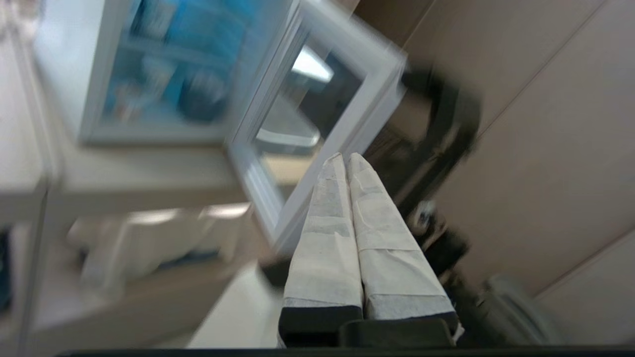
1. What's the distance to point column 220, row 234 from the camera position in m? Tell me briefly.
That's 1.13 m.
2. dist point column 365, row 54 to point column 357, row 71 in m? Tell me briefly.
Around 0.03 m.
3. Estimate depth: point column 357, row 71. In m, please. Tell me briefly.
Maybe 0.57 m.
4. Tell me if point column 218, row 89 is farther away than point column 19, row 181.
yes
5. Distance of point column 313, row 44 from the lens in m? Tell me briefly.
It's 0.68 m away.
6. which of point column 365, row 54 and point column 245, row 256 does the camera see from farther away
Tell me briefly.
Point column 245, row 256 is further.
7. What distance is there between point column 220, row 234 and point column 218, row 89 in m? Tell me briefly.
Just about 0.52 m.
